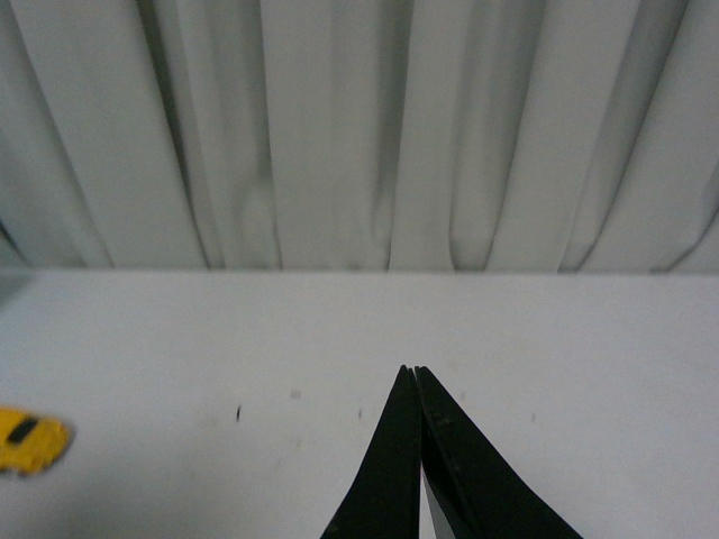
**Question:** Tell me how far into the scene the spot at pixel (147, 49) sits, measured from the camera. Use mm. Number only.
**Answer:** 445

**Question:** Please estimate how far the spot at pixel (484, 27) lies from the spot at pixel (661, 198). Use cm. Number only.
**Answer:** 28.3

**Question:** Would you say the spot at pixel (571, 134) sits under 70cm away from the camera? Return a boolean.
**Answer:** True

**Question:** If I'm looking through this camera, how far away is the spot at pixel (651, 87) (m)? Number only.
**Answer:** 0.455

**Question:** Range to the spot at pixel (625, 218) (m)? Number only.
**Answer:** 0.533

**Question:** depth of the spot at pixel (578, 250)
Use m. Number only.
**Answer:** 0.579

